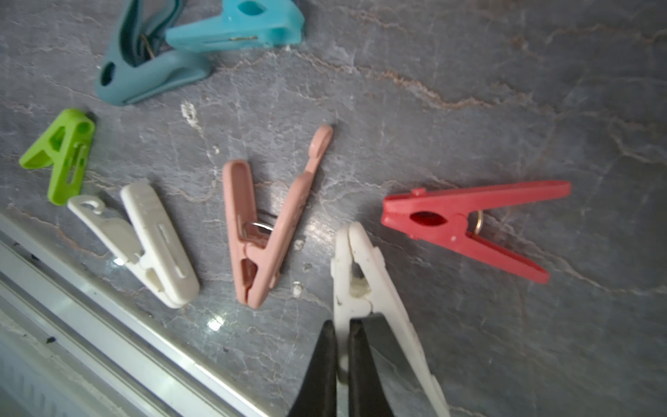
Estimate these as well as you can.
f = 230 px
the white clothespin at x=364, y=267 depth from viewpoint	8.1cm
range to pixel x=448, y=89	8.1cm
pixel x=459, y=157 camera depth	8.3cm
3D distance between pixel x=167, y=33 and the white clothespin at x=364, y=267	11.3cm
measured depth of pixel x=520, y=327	8.7cm
